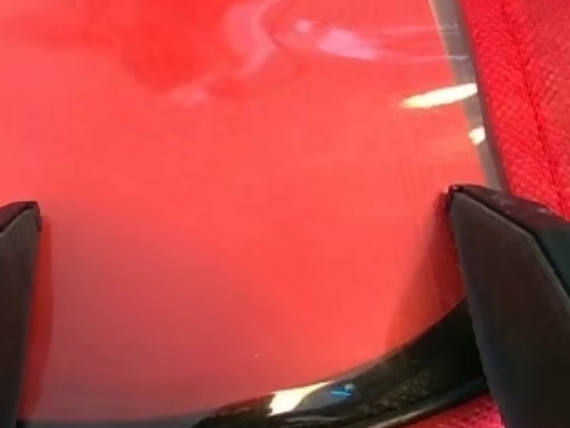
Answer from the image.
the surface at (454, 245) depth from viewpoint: 4.7 in
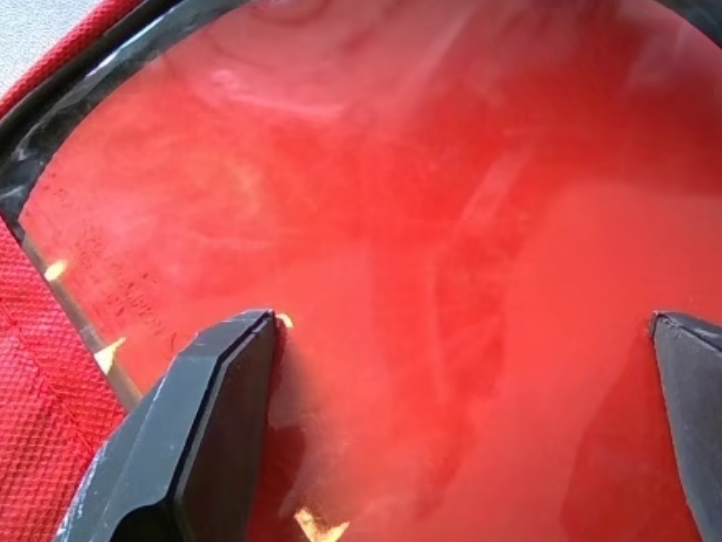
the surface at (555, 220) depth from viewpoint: 5.4 in
